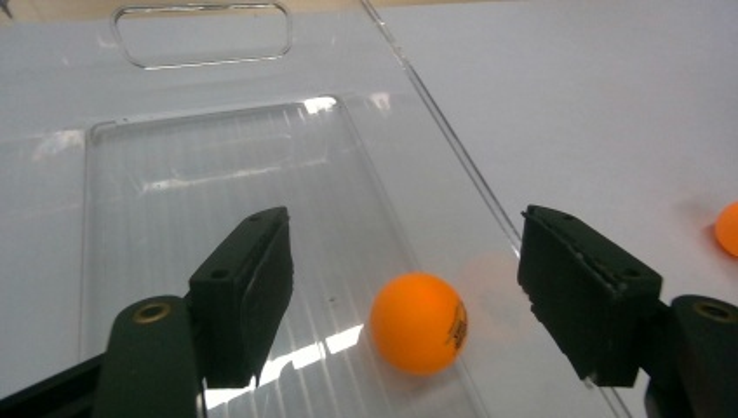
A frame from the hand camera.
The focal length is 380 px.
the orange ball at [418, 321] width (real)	38 mm
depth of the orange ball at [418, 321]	140 mm
